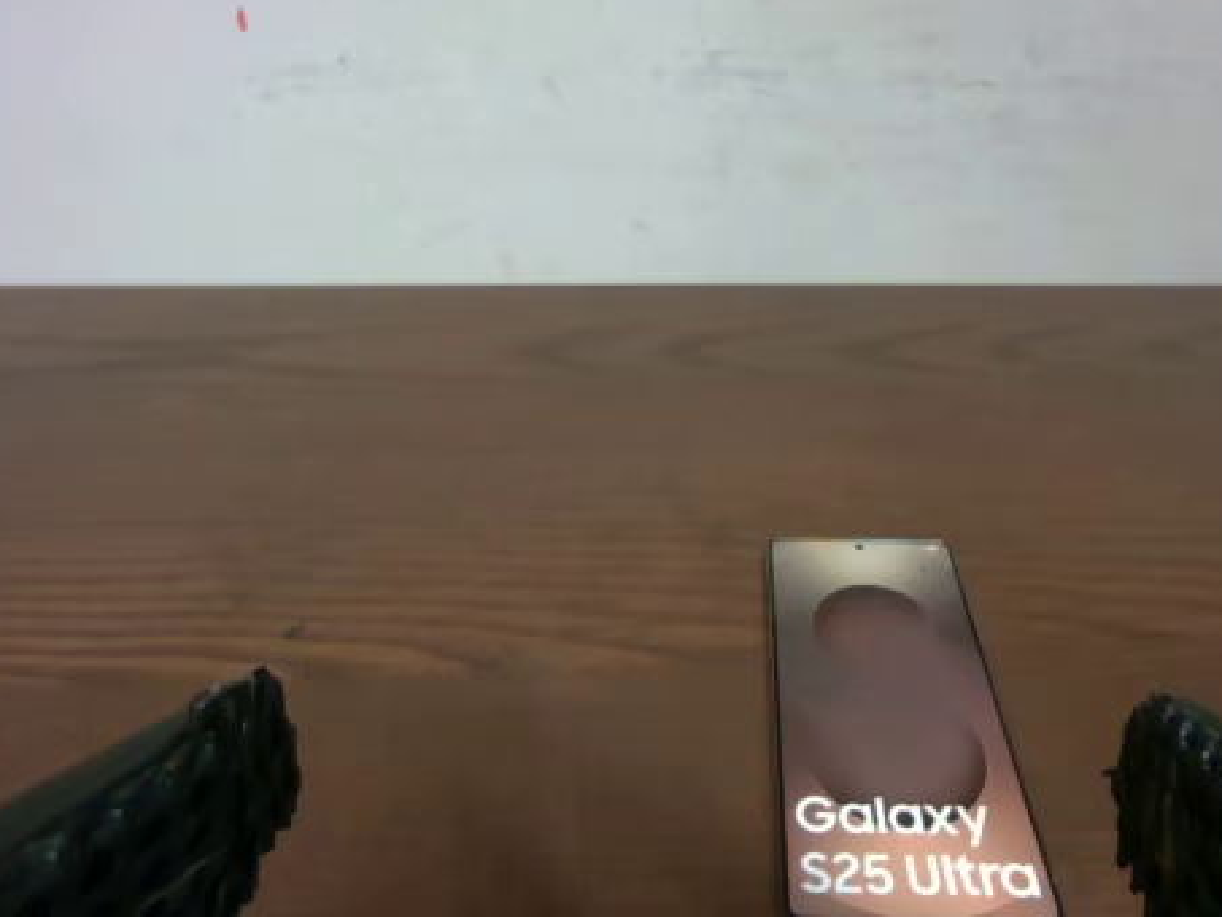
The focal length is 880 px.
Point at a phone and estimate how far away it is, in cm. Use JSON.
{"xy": [907, 832], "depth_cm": 25.7}
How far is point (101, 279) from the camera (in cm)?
57.1
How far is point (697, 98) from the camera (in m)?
0.547
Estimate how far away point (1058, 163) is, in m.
0.593
